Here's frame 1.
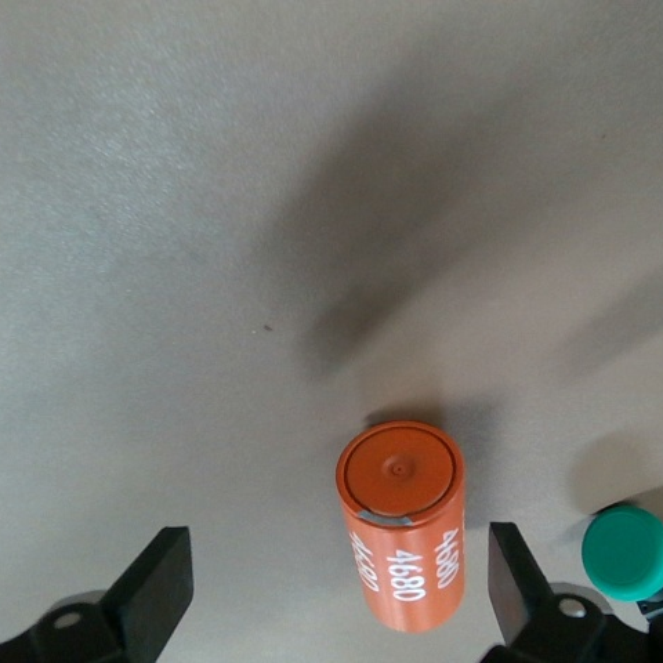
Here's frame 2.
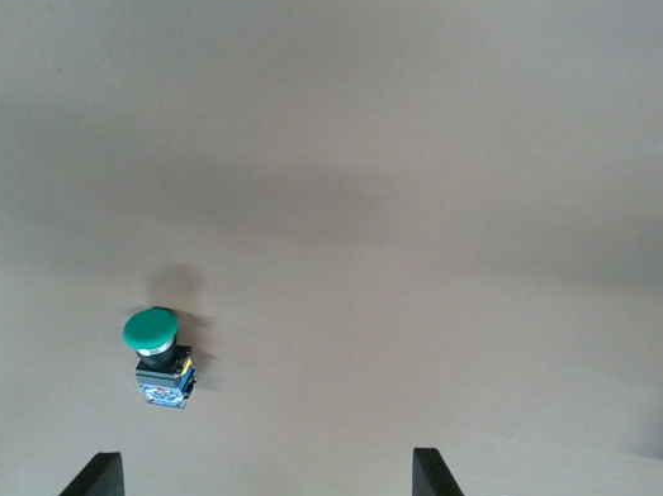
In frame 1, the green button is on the right.
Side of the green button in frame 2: left.
